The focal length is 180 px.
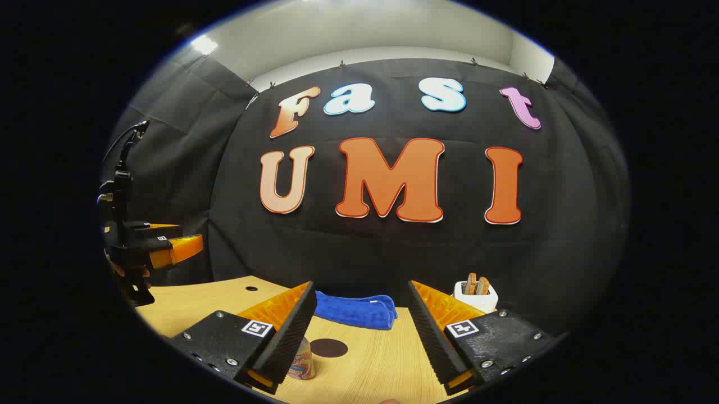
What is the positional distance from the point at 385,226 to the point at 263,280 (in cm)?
66.1

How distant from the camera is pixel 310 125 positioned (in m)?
0.707

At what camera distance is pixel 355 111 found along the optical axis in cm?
65.3

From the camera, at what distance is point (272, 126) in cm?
79.8

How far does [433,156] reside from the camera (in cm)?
53.2

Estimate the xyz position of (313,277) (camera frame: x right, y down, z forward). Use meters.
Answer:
(-0.180, 0.310, 0.631)

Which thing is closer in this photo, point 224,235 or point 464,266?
point 464,266

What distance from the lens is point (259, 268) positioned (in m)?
0.699

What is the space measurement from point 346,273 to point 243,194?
65.7 cm

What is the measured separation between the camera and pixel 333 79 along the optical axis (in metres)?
0.750

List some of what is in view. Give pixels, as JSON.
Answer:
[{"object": "dark coaster", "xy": [328, 348]}, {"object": "water bottle", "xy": [302, 362]}]

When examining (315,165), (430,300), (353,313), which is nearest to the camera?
(430,300)

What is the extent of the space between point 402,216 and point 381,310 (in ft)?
1.157

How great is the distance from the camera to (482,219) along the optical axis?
0.465 metres

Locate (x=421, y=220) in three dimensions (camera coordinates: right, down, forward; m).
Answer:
(0.185, 0.049, 0.526)

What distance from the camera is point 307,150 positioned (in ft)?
2.220

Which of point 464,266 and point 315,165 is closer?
point 464,266

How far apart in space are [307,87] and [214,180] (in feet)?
2.817
